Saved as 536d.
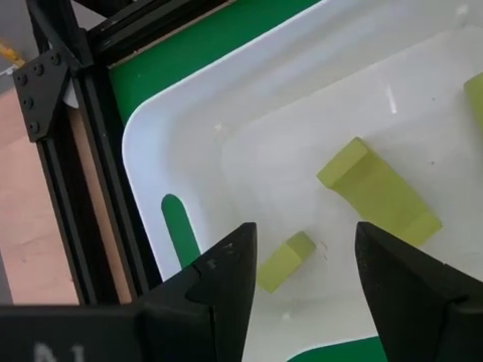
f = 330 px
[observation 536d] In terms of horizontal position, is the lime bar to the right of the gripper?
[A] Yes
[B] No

A

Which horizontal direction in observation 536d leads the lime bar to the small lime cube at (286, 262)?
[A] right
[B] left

B

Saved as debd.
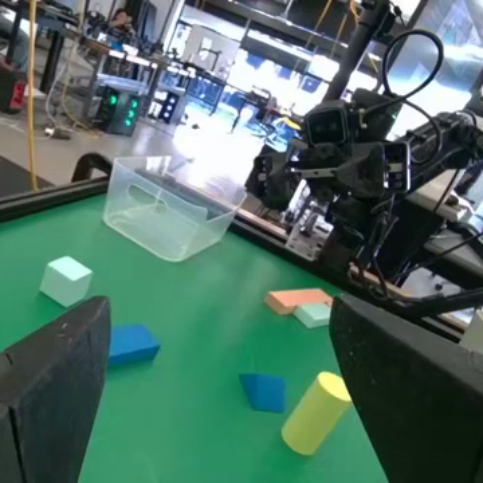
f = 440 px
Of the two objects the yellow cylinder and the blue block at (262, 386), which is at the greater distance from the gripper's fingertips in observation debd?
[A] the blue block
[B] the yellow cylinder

A

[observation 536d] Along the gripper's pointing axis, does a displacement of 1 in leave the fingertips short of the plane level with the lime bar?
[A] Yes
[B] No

A

